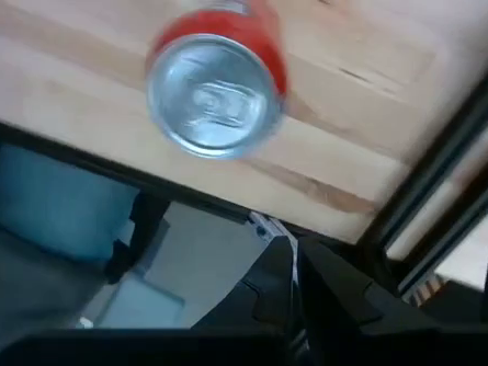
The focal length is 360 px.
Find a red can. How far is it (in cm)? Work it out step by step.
Position in the image: (218, 76)
Edge pixels: (148, 92), (285, 70)
Span in the image = √((285 − 148)² + (92 − 70)²) = 139 px
Physical span ≈ 5.9 cm
Distance from the camera = focal length × physical span / span in the image = 360 × 5.9 / 139 = 15.3 cm
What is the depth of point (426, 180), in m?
0.29
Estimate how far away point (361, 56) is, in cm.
25.0
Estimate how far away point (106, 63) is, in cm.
26.7
